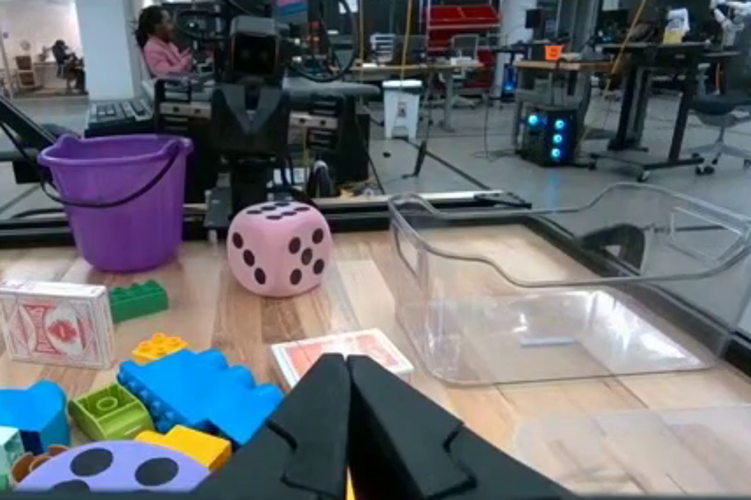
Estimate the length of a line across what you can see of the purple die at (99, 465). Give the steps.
Physical size ~ 6.5 cm
Endpoints: (39, 467), (198, 464)
Size in the image = sqrt((198 - 39)**2 + (467 - 464)**2) = 159 px
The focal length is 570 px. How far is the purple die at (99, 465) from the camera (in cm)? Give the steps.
Depth = focal length * physical size / size in the image = 570 * 6.5 / 159 = 23.3 cm
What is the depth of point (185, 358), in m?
0.408
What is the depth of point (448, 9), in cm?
506.2
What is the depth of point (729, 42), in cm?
424.3
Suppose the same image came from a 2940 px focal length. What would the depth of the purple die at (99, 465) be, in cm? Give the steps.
Depth = focal length * physical size / size in the image = 2940 * 6.5 / 159 = 120.2 cm
